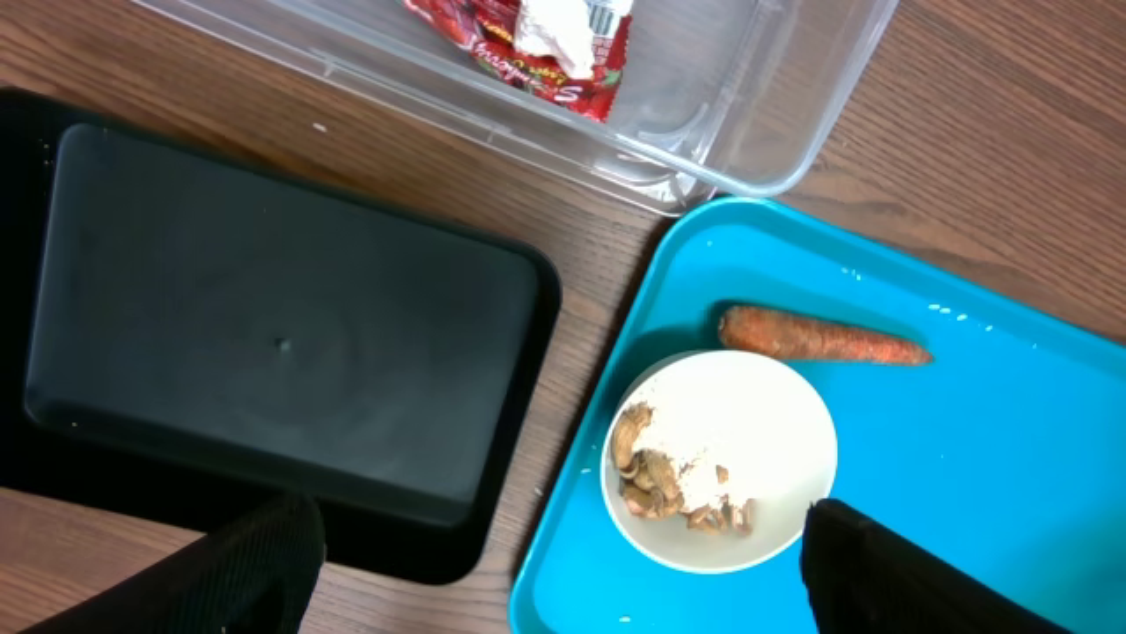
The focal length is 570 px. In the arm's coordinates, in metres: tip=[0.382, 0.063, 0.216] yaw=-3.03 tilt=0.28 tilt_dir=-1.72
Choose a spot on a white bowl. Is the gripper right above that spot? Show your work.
White bowl: at (729, 384)
Going straight down, the gripper lands at: (533, 305)
Gap right in the picture ≈ 0.104 m
Gap up in the picture ≈ -0.039 m
Picture right, in the arm's axes = (cos(yaw), sin(yaw)) = (cos(-3.03), sin(-3.03)) = (-0.994, -0.111)
Picture up, in the arm's axes = (-sin(yaw), cos(yaw)) = (0.111, -0.994)
Move = gap right · picture right + gap up · picture up = 0.104 · (-0.994, -0.111) + (-0.039) · (0.111, -0.994) = (-0.108, 0.027) m
New position = tip + move = (0.382, 0.063) + (-0.108, 0.027) = (0.274, 0.090) m
Distance to move = √((-0.108)² + 0.027²) = 0.111 m
Lined up (within 0.02 m)? 0.111 ≥ 0.02, so no
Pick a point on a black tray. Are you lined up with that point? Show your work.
Black tray: at (169, 457)
Going straight down, the gripper lands at: (533, 305)
Gap right in the picture ≈ -0.205 m
Gap up in the picture ≈ -0.086 m
Picture right, in the arm's axes = (cos(yaw), sin(yaw)) = (cos(-3.03), sin(-3.03)) = (-0.994, -0.111)
Picture up, in the arm's axes = (-sin(yaw), cos(yaw)) = (0.111, -0.994)
Move = gap right · picture right + gap up · picture up = -0.205 · (-0.994, -0.111) + (-0.086) · (0.111, -0.994) = (0.194, 0.108) m
New position = tip + move = (0.382, 0.063) + (0.194, 0.108) = (0.576, 0.171) m
Distance to move = √(0.194² + 0.108²) = 0.222 m
Lined up (within 0.02 m)? 0.222 ≥ 0.02, so no
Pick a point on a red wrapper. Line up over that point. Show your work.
Red wrapper: at (486, 32)
Going straight down, the gripper lands at: (533, 305)
Gap right in the picture ≈ -0.021 m
Gap up in the picture ≈ 0.127 m
Picture right, in the arm's axes = (cos(yaw), sin(yaw)) = (cos(-3.03), sin(-3.03)) = (-0.994, -0.111)
Picture up, in the arm's axes = (-sin(yaw), cos(yaw)) = (0.111, -0.994)
Move = gap right · picture right + gap up · picture up = -0.021 · (-0.994, -0.111) + 0.127 · (0.111, -0.994) = (0.035, -0.124) m
New position = tip + move = (0.382, 0.063) + (0.035, -0.124) = (0.417, -0.061) m
Distance to move = √(0.035² + (-0.124)²) = 0.129 m
Lined up before moving (within 0.02 m)? 0.129 ≥ 0.02, so no
